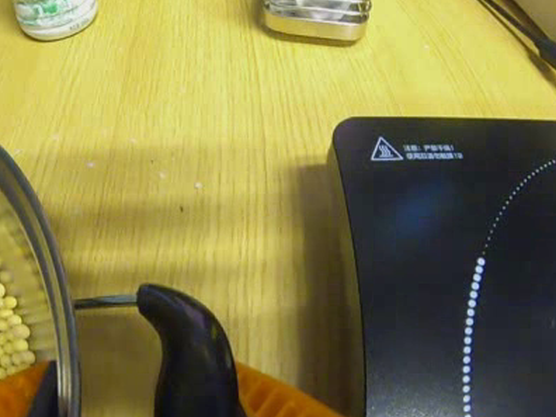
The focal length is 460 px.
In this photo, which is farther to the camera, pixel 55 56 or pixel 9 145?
pixel 55 56

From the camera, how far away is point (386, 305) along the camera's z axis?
0.149 m

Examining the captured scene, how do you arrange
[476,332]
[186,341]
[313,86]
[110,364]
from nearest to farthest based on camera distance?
[186,341], [476,332], [110,364], [313,86]

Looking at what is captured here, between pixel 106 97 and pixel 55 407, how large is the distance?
22.0 cm

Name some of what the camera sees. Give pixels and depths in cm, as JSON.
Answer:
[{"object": "table", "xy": [183, 90], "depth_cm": 26.7}]

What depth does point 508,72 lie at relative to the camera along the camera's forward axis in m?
0.305

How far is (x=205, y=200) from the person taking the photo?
0.224 m

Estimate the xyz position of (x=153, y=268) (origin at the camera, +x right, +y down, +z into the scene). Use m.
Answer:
(-0.056, 0.032, 0.201)

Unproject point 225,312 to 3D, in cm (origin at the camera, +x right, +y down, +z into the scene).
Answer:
(-2.1, 5.1, 19.3)

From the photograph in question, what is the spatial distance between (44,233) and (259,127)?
0.159 meters

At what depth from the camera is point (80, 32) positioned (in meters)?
0.298

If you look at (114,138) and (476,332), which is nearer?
(476,332)

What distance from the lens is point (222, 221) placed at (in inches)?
8.59

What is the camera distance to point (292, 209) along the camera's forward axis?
225 mm

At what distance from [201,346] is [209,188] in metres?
0.122

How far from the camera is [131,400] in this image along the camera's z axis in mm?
167

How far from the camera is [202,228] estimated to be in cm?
21.5

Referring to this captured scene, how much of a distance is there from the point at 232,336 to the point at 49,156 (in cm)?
15.2
